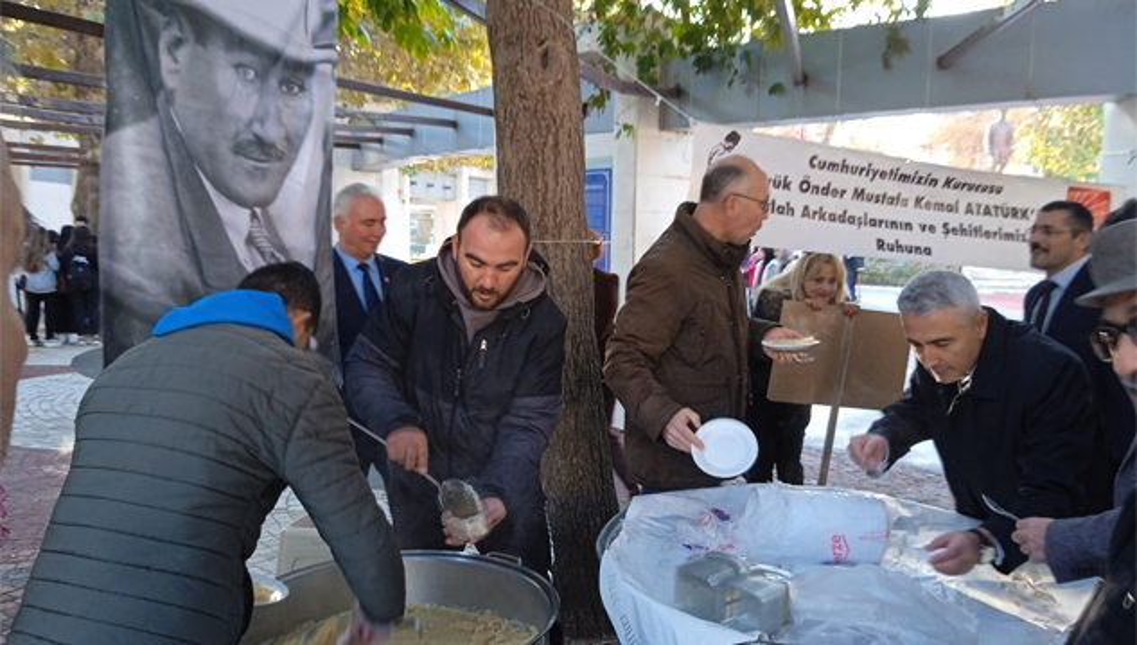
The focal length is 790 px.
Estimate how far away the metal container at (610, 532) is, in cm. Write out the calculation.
Endpoints: (628, 507), (596, 551)
Real size: about 14.1 cm
Size in the image = sqrt((628 - 596)^2 + (551 - 507)^2) = 54 px
Depth = focal length * real size / size in the image = 790 * 14.1 / 54 = 206.3 cm
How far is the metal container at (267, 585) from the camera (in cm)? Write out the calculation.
Endpoints: (253, 590), (289, 590)
Real size: about 8.6 cm
Size in the image = 289 - 253 = 36 px
Depth = focal length * real size / size in the image = 790 * 8.6 / 36 = 188.7 cm
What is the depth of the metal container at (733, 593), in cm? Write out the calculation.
Endpoints: (675, 574), (790, 608)
Real size: about 23.3 cm
Size in the image = sqrt((790 - 675)^2 + (608 - 574)^2) = 120 px
Depth = focal length * real size / size in the image = 790 * 23.3 / 120 = 153.4 cm
